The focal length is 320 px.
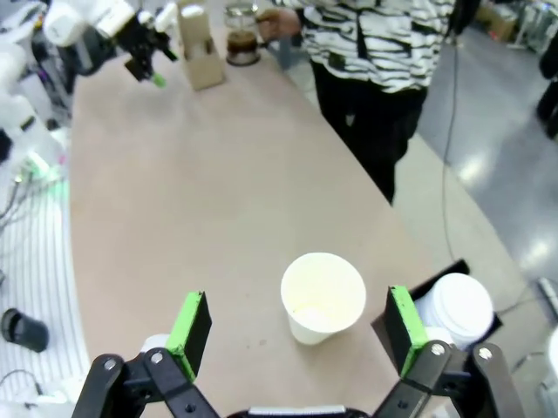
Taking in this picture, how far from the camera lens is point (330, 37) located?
58.3cm

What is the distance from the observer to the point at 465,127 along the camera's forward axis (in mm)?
2055

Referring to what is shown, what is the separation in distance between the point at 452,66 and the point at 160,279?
3207mm

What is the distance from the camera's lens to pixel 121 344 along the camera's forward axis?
0.436 m

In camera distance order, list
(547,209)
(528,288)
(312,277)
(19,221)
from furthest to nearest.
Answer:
(547,209) → (528,288) → (19,221) → (312,277)

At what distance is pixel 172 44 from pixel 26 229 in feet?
2.432

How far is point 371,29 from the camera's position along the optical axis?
1.686 ft

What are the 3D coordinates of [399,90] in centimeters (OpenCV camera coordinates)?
(25.3, -26.3, 60.0)

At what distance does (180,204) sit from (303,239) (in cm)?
24.0

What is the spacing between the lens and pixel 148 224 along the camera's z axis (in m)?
0.554

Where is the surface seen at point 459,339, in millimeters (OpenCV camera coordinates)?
(209, 144, 309)

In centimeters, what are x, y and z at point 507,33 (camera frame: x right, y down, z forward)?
(312.8, -249.1, 298.3)

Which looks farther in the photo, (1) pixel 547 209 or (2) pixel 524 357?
(1) pixel 547 209

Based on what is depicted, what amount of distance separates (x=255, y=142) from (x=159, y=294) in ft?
1.199

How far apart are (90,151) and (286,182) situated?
48.0cm

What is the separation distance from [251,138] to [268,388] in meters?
0.491

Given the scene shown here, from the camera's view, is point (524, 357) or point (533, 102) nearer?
point (524, 357)

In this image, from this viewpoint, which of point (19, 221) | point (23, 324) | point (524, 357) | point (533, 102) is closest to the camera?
point (23, 324)

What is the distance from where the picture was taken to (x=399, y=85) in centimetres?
59.0

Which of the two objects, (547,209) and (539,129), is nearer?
(547,209)

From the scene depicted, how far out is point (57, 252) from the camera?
675mm

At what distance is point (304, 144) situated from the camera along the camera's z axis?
2.151 feet

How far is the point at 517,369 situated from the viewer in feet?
3.768
